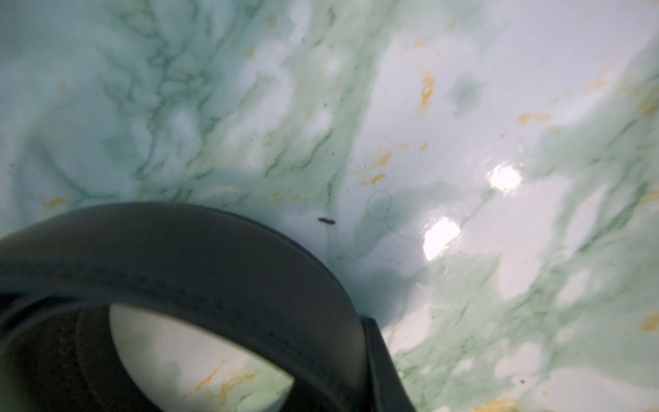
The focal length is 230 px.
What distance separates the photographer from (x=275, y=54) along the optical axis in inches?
2.76

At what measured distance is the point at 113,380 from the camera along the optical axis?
0.106 metres

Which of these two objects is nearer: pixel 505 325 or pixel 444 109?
pixel 444 109

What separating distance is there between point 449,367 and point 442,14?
0.122 metres

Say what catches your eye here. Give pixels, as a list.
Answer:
- strap (213,256)

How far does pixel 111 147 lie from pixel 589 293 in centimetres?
18.1

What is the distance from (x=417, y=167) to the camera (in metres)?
0.077

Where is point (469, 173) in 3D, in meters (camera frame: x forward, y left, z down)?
(0.077, -0.042, -0.009)

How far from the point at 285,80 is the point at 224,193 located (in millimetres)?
42

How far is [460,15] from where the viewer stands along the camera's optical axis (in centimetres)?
6.5

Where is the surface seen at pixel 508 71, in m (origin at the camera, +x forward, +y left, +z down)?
(0.068, -0.049, -0.036)

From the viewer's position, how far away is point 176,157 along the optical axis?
0.080m

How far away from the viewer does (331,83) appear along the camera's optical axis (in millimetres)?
72

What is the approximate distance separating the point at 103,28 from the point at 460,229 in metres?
0.130

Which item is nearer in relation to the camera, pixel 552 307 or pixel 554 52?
pixel 554 52

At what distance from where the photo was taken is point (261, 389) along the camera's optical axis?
0.108 metres

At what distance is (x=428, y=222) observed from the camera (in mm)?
82
